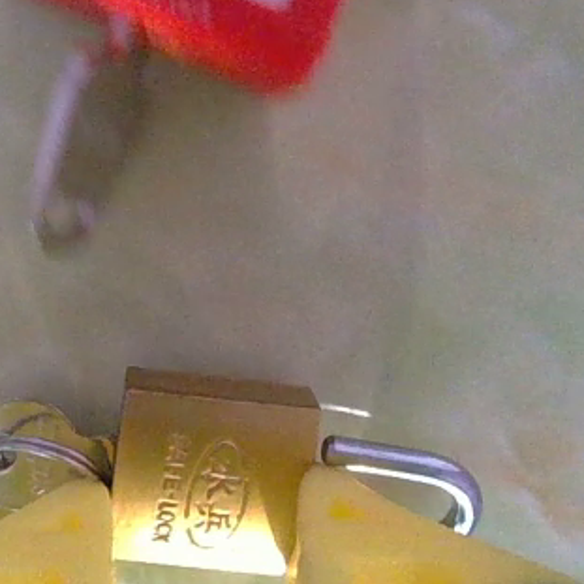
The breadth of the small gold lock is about 2 cm.
